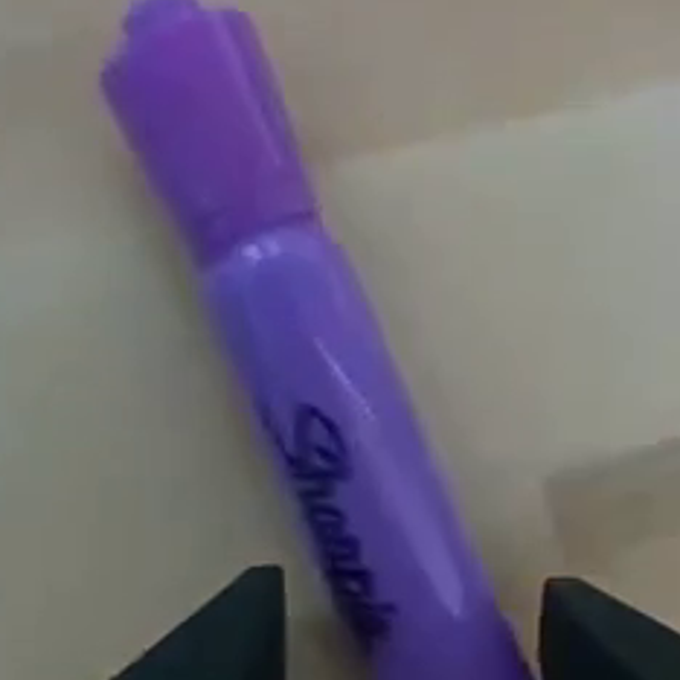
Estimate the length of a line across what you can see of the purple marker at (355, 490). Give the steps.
Real size ≈ 1.5 cm
Endpoints: (299, 516), (432, 456)
Size in the image = √((432 - 299)² + (516 - 456)²) = 146 px
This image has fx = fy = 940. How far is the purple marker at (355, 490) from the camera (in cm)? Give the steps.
Distance = focal length · real size / size in the image = 940 · 1.5 / 146 = 9.7 cm
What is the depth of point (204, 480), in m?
0.111
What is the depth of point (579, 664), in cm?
9.1
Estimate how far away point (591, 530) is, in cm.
11.6
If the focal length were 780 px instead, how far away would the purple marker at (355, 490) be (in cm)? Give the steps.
Distance = focal length · real size / size in the image = 780 · 1.5 / 146 = 8.0 cm
